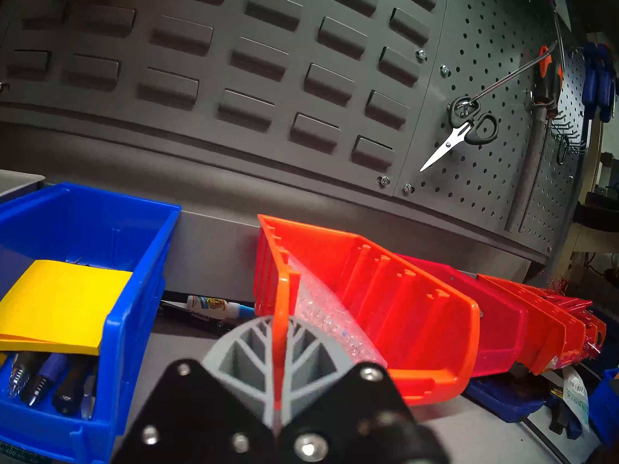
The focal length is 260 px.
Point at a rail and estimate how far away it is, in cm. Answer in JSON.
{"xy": [217, 246], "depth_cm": 25.1}
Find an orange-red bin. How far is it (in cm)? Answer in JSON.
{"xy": [403, 313], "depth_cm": 16.8}
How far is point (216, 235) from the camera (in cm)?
24.8
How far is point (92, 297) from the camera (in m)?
0.150
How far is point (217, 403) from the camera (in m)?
0.064
